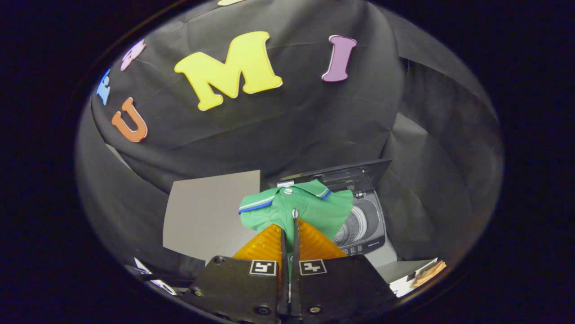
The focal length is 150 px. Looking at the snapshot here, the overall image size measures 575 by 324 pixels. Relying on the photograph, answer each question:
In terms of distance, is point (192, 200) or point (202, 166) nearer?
point (192, 200)

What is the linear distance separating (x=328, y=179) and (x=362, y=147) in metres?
0.61

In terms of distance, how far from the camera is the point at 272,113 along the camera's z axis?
1.991 feet

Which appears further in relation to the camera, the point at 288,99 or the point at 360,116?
the point at 360,116

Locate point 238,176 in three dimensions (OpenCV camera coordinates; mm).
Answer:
(-153, 41, 395)

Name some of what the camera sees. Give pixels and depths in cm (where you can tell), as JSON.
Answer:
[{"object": "washing machine", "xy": [366, 234], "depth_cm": 45.3}, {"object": "flat grey board", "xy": [207, 216], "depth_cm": 31.1}, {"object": "green polo shirt", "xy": [310, 209]}]

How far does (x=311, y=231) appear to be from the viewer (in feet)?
0.38

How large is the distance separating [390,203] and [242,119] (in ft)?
3.54

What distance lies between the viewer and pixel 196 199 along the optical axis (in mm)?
345

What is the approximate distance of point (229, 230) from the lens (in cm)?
28.9

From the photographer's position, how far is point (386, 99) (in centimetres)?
52.6

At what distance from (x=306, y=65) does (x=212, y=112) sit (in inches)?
17.38

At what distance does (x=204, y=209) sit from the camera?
323 mm

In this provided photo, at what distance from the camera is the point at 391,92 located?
47.6 centimetres

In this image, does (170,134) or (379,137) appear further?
(379,137)

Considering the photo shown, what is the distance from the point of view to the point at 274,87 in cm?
48.8

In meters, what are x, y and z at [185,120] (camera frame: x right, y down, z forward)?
(-0.487, -0.230, 0.502)

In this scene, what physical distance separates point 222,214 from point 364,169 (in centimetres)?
41.7
